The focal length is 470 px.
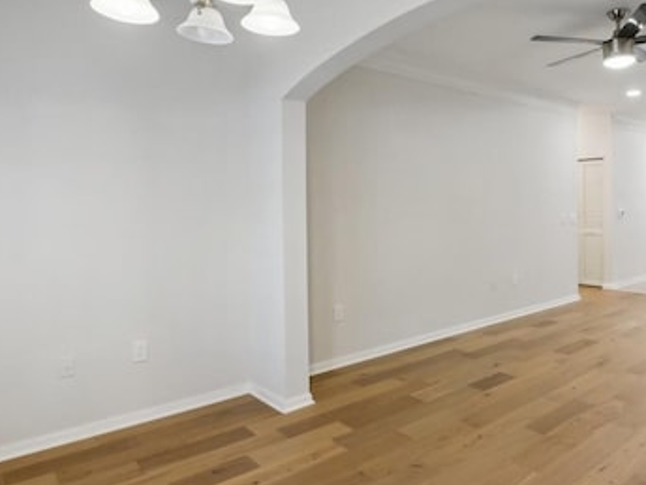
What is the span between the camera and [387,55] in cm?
403

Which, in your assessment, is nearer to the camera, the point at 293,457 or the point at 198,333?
the point at 293,457

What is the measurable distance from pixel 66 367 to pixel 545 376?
3256 millimetres

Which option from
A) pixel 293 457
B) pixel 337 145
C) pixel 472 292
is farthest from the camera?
pixel 472 292

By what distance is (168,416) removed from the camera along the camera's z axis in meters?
3.37

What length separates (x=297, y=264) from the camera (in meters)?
3.31

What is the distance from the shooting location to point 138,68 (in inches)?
123

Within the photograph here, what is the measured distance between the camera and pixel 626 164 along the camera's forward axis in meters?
7.04

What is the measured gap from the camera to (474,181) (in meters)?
4.87

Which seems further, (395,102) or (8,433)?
(395,102)

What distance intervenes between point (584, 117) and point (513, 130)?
2412 millimetres

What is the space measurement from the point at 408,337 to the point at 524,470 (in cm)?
212

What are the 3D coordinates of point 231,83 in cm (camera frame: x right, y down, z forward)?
(-62, -115, 343)

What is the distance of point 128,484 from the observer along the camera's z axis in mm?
2627

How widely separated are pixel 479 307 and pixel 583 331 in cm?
108

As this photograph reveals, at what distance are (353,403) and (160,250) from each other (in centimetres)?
165

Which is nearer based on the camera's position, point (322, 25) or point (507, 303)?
point (322, 25)

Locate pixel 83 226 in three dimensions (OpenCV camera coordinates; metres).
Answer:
(-1.38, -0.12, 3.05)

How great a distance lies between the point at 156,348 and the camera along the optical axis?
3331 millimetres

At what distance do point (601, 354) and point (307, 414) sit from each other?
267 cm

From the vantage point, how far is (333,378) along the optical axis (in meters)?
3.83

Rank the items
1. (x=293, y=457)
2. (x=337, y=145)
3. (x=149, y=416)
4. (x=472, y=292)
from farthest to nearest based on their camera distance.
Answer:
(x=472, y=292)
(x=337, y=145)
(x=149, y=416)
(x=293, y=457)

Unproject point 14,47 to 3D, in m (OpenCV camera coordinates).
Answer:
(-1.67, -1.09, 2.82)
